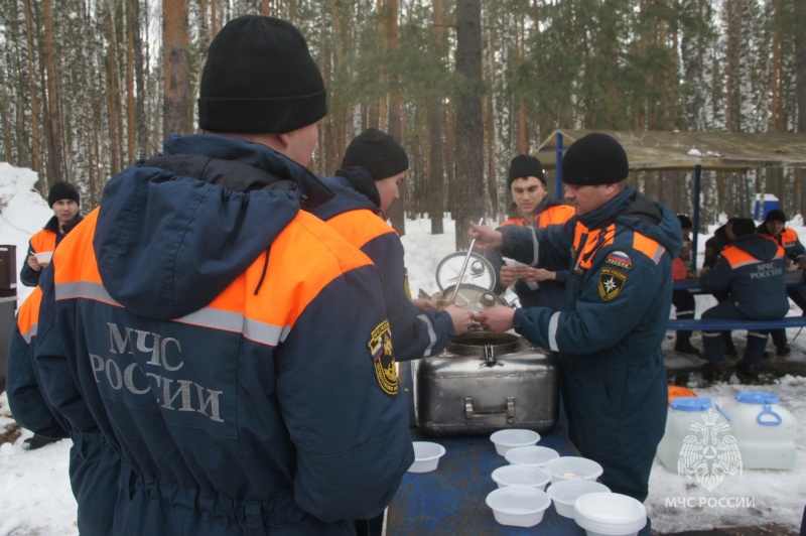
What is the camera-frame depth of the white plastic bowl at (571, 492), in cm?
198.3
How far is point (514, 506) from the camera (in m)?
1.93
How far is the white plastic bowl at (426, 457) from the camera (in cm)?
228.3
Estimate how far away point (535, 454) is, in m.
2.30
